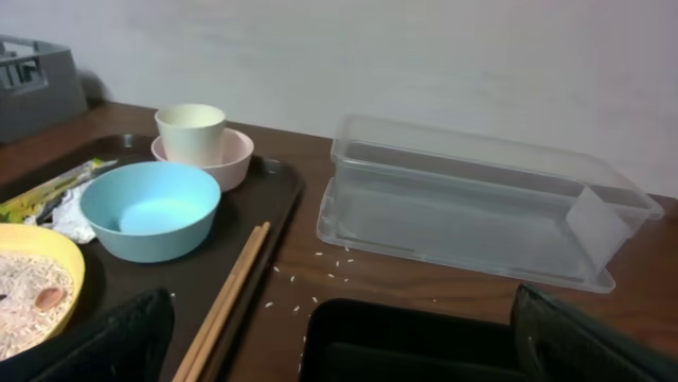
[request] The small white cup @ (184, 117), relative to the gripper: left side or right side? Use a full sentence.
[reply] With respect to the fingers, the small white cup @ (184, 117) is located on the left.
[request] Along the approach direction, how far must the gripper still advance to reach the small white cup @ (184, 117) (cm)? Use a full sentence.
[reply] In the gripper's forward direction, the gap from the tips to the small white cup @ (184, 117) measures 33.3 cm.
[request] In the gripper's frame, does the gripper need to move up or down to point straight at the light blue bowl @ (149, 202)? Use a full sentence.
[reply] In the end effector's frame, the vertical direction toward the light blue bowl @ (149, 202) is down.
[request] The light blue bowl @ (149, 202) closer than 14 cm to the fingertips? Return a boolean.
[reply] False
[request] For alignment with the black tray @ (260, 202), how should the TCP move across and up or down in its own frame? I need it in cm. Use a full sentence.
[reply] In gripper coordinates, pointing the fingers straight at the black tray @ (260, 202) calls for a shift of 9.4 cm to the left and 11.6 cm down.
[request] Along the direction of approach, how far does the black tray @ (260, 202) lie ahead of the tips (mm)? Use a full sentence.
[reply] The forward offset of the black tray @ (260, 202) from the gripper's fingertips along the gripper's pointing direction is 300 mm.
